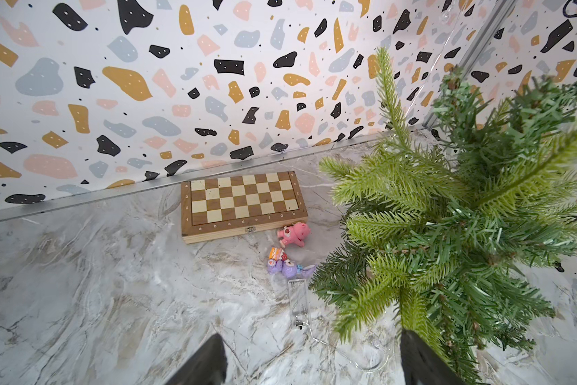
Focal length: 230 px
| fingertip distance (the tan-and-cream wooden chessboard at <243, 202>) | 15.9in |
